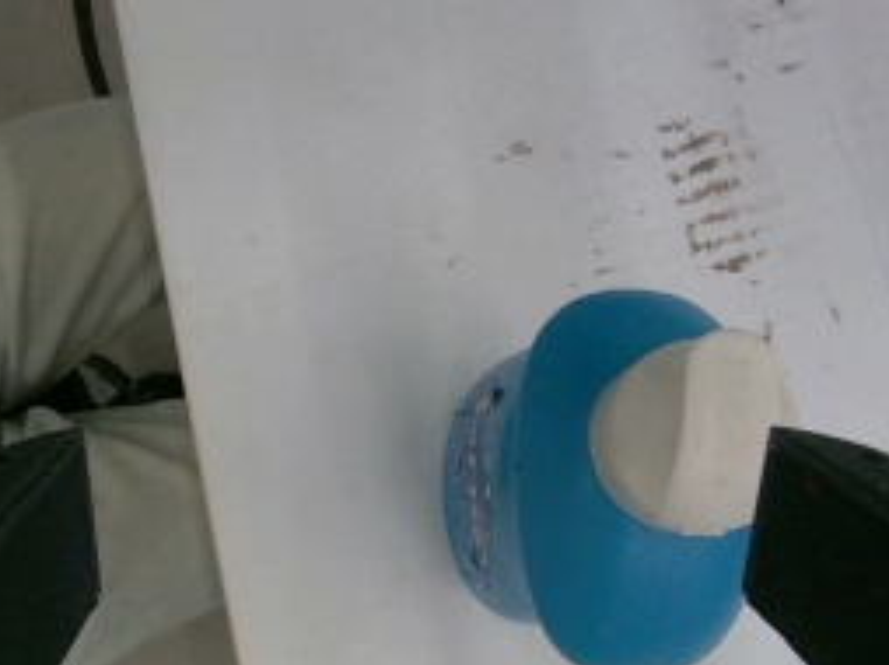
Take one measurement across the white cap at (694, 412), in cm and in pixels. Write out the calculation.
Physical span ≈ 3.5 cm
Edge pixels: (648, 523), (730, 330)
Apparent span = √((730 - 648)² + (523 - 330)²) = 210 px
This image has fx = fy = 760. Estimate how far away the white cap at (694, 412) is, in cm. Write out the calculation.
Distance = focal length · physical span / apparent span = 760 · 3.5 / 210 = 12.7 cm
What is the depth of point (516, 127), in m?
0.339
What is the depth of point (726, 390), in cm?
12.0
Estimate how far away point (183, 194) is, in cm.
34.1
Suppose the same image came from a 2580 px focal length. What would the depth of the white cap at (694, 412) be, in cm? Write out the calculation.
Distance = focal length · physical span / apparent span = 2580 · 3.5 / 210 = 43.0 cm
